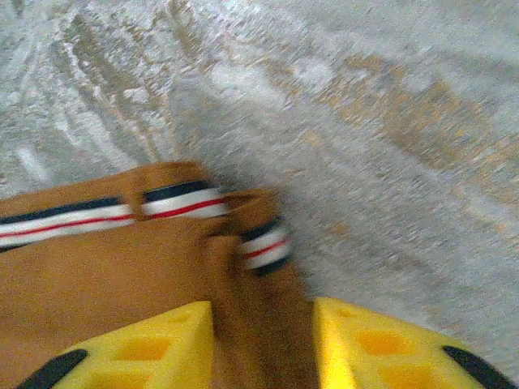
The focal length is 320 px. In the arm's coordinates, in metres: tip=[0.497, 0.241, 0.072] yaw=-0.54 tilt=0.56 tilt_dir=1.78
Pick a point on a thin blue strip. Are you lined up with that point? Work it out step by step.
Thin blue strip: at (173, 190)
Spot straight below the gripper: (306, 271)
Error right in the image ≈ -0.049 m
Error up in the image ≈ 0.036 m
Image right, in the arm's axes = (cos(yaw), sin(yaw)) = (cos(-0.54), sin(-0.54)) = (0.858, -0.514)
Image up, in the arm's axes = (-sin(yaw), cos(yaw)) = (0.514, 0.858)
Move = error right × image right + error up × image up = -0.049 × (0.858, -0.514) + 0.036 × (0.514, 0.858) = (-0.024, 0.056) m
New position = tip + move = (0.497, 0.241) + (-0.024, 0.056) = (0.473, 0.297) m
Distance to move = √((-0.024)² + 0.056²) = 0.061 m
Lined up (within 0.02 m)? 0.061 ≥ 0.02, so no
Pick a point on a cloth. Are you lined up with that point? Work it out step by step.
Cloth: at (107, 253)
Spot straight below the gripper: (306, 271)
Error right in the image ≈ -0.081 m
Error up in the image ≈ 0.009 m
Image right, in the arm's axes = (cos(yaw), sin(yaw)) = (cos(-0.54), sin(-0.54)) = (0.858, -0.514)
Image up, in the arm's axes = (-sin(yaw), cos(yaw)) = (0.514, 0.858)
Move = error right × image right + error up × image up = -0.081 × (0.858, -0.514) + 0.009 × (0.514, 0.858) = (-0.065, 0.049) m
New position = tip + move = (0.497, 0.241) + (-0.065, 0.049) = (0.432, 0.290) m
Distance to move = √((-0.065)² + 0.049²) = 0.081 m
Lined up (within 0.02 m)? 0.081 ≥ 0.02, so no
